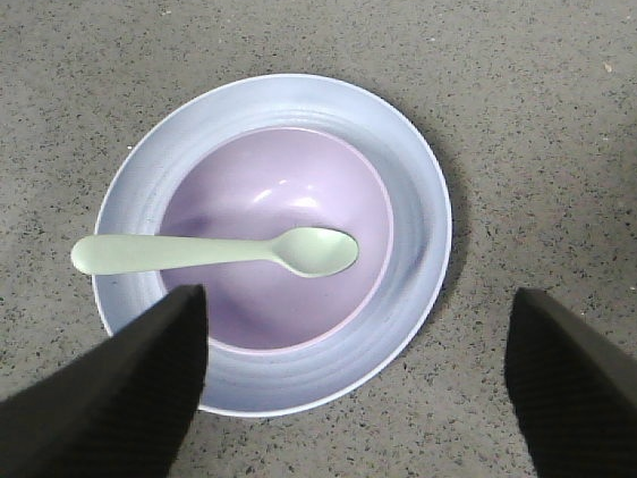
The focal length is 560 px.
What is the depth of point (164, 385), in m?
0.096
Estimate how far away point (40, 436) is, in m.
0.065
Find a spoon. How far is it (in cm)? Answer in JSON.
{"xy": [311, 251], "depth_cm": 34.1}
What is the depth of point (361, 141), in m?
0.381
